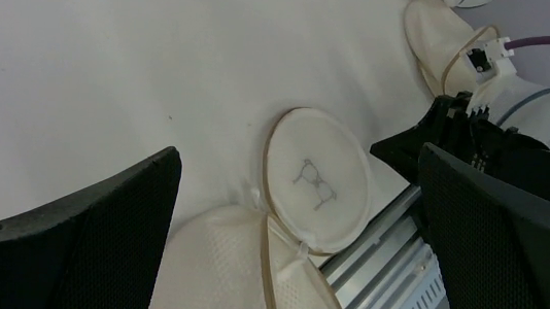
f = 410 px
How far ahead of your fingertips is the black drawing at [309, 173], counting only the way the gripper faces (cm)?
~14.7cm
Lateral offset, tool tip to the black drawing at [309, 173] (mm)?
Right: 12mm
